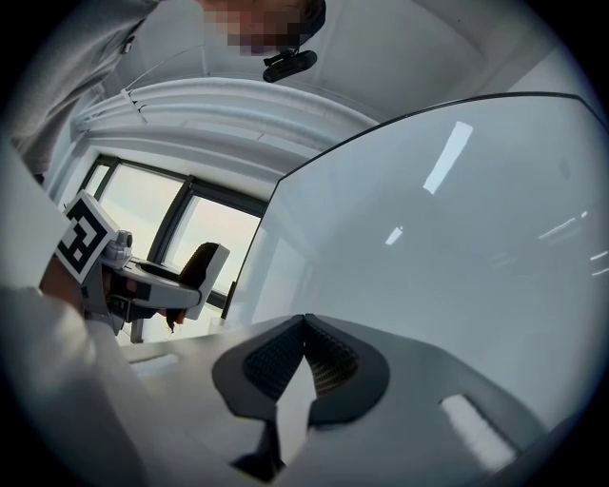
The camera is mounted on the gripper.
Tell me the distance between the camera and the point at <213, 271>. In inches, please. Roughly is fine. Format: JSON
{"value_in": 7}
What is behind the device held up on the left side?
Bright windows with dark frames are behind it.
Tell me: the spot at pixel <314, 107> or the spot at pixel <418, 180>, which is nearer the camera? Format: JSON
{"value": "spot at pixel <418, 180>"}
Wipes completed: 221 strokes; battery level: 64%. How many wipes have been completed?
221 strokes
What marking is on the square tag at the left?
It has a blocky black-and-white pattern like a machine-readable marker.
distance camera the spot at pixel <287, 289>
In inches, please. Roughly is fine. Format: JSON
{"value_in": 14}
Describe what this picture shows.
A fisheye view past dark gripper jaws shows a large glossy white board, a second gripper-like device with a square tag, bright windows, and part of a person with a blurred face.
